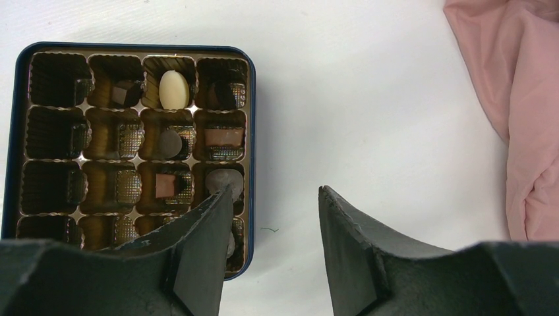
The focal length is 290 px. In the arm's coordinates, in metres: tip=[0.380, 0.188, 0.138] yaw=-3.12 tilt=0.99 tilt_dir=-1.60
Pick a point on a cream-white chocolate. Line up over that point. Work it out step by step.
Cream-white chocolate: pixel (173, 91)
Spot straight below the gripper: (265, 189)
Offset right in the picture ≈ -0.081 m
Offset up in the picture ≈ 0.086 m
Picture right, in the arm's axes = (cos(yaw), sin(yaw)) = (cos(-3.12), sin(-3.12)) = (-1.000, -0.022)
Picture up, in the arm's axes = (-sin(yaw), cos(yaw)) = (0.022, -1.000)
Move = offset right × picture right + offset up × picture up = -0.081 × (-1.000, -0.022) + 0.086 × (0.022, -1.000) = (0.083, -0.084) m
Target = tip + move = (0.380, 0.188) + (0.083, -0.084) = (0.463, 0.104) m
Distance to move = √(0.083² + (-0.084)²) = 0.118 m
Lined up already (within 0.02 m)? 0.118 ≥ 0.02, so no
